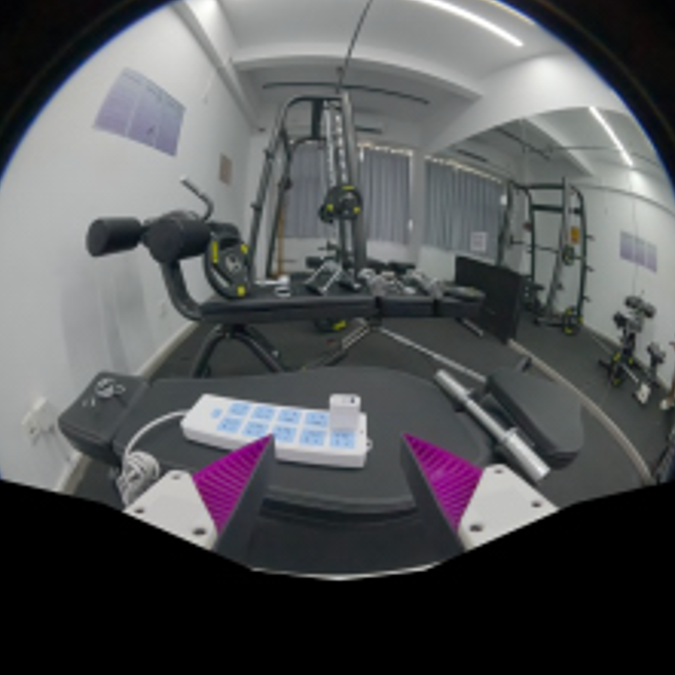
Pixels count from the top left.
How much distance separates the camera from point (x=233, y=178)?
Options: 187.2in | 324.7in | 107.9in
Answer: 107.9in
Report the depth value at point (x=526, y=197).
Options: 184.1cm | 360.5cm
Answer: 360.5cm
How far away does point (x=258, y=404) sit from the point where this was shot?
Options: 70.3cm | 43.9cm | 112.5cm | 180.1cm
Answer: 43.9cm
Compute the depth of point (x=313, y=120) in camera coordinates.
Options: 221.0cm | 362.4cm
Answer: 221.0cm
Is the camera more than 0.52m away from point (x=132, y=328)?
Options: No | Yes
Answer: Yes
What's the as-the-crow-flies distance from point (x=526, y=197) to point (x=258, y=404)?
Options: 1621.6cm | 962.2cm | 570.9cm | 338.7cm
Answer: 570.9cm
